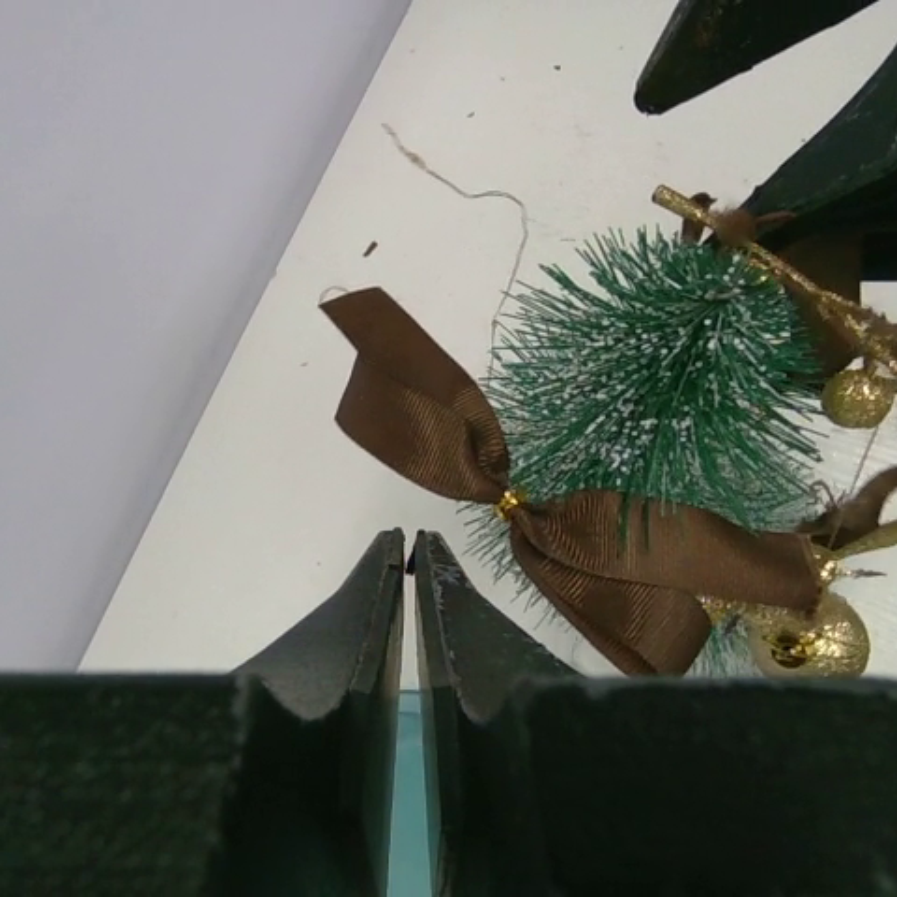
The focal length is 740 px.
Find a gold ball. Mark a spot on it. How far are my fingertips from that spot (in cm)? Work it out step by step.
Where the fingertips would meet: at (407, 544), depth ≈ 14.9 cm
Gold ball: at (856, 397), depth ≈ 16.6 cm
Forward = object depth - fingertip depth = 16.6 - 14.9 = 1.7 cm
Right of the fingertips ≈ 10.2 cm
Down from the fingertips ≈ -3.1 cm
Distance = sqrt(forward^2 + right^2 + down^2) = sqrt(1.7^2 + 10.2^2 + (-3.1)^2) = 10.8 cm
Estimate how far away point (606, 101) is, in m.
0.64
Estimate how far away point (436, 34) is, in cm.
74.1
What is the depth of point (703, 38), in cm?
19.3
